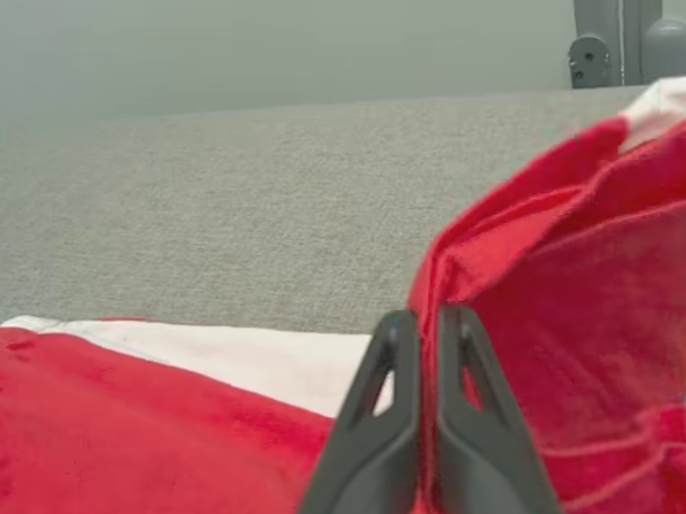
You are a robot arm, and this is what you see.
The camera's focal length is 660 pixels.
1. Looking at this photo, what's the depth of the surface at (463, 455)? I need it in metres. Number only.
0.074
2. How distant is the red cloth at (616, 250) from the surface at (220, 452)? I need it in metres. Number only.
0.118
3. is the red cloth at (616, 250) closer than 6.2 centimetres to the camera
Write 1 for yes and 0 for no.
0
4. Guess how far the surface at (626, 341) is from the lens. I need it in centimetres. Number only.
13.2
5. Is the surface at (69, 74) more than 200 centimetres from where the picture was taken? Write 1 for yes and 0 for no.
0
